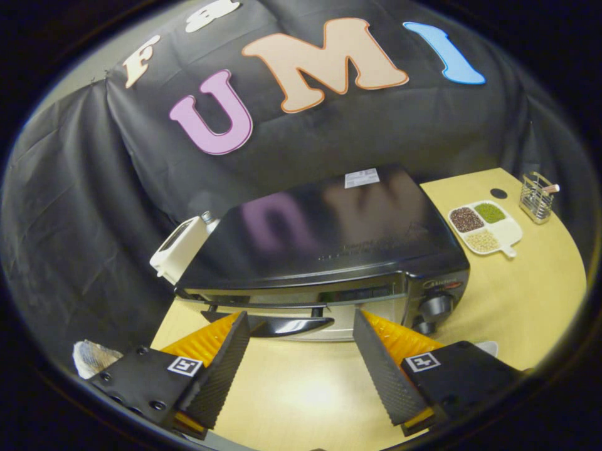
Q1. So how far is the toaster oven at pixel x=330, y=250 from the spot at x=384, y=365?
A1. 0.113 meters.

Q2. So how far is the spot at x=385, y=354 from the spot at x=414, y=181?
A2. 0.208 meters.

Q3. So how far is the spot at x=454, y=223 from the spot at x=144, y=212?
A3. 0.972 meters.

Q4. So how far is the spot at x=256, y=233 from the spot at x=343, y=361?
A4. 0.242 meters.

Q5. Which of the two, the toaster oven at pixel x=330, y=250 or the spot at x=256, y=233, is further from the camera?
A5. The spot at x=256, y=233.

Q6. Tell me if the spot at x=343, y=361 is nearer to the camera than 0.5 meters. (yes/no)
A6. Yes.

